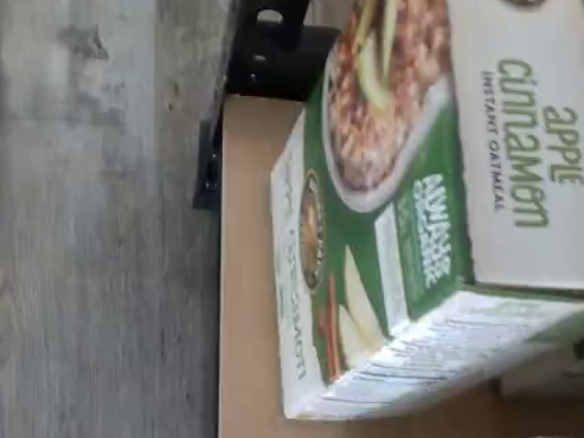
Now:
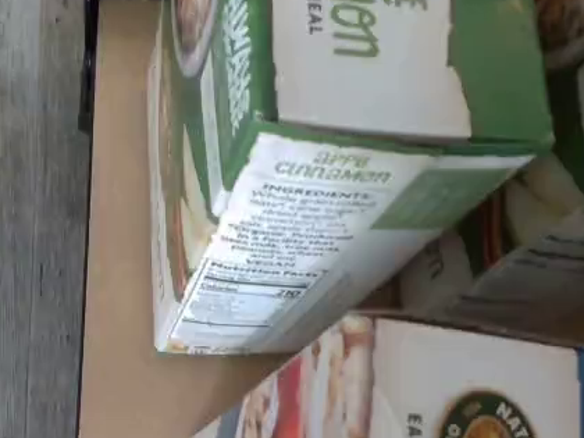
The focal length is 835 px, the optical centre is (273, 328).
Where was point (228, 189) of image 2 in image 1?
[413, 321]
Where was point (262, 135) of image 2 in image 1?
[459, 292]
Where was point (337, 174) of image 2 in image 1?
[509, 314]
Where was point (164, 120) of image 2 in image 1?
[311, 229]
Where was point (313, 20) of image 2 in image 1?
[497, 199]
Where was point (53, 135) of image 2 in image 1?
[169, 213]
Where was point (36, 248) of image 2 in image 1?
[157, 316]
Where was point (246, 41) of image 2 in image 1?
[445, 217]
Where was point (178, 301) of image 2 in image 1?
[325, 385]
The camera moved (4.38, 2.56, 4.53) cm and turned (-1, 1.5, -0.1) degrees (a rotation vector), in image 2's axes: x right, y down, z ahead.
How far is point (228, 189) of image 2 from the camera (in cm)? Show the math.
Match in image 1: (413, 321)
Lens distortion: small
With the camera's turn undone = (413, 321) rotated by (1, -1.5, 0.1) degrees = (391, 307)
Disparity in x = 391 - 228 = 163 px
Pixels from centre = 391 - 273 = 118 px
Depth = (focal length * move right - pixels from centre * move ahead) / disparity = (835 * 4.38 - 118 * 4.53) / 163 = (3657.3 - 534.54) / 163 = 3122.76 / 163 = 19.2 cm
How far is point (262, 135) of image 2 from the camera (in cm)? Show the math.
Match in image 1: (459, 292)
Lens distortion: small
With the camera's turn undone = (459, 292) rotated by (1, -1.5, 0.1) degrees = (436, 278)
Disparity in x = 436 - 262 = 174 px
Pixels from centre = 436 - 273 = 163 px
Depth = (focal length * move right - pixels from centre * move ahead) / disparity = (835 * 4.38 - 163 * 4.53) / 174 = (3657.3 - 738.39) / 174 = 2918.91 / 174 = 16.8 cm
